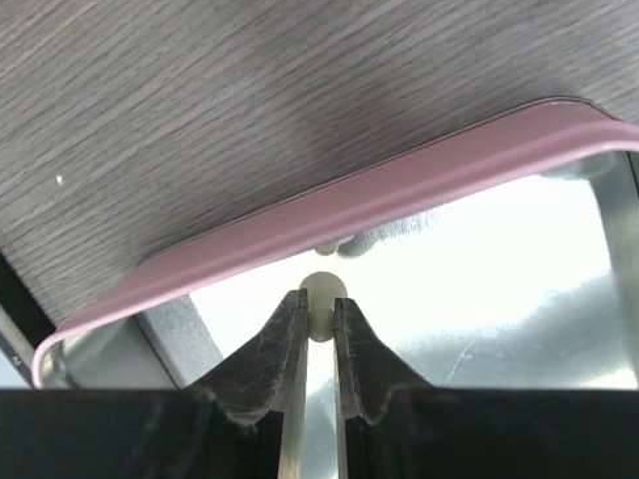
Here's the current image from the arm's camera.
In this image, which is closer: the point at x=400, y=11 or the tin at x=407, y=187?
tin at x=407, y=187

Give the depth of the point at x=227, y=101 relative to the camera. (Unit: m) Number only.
0.168

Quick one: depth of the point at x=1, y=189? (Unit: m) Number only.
0.200

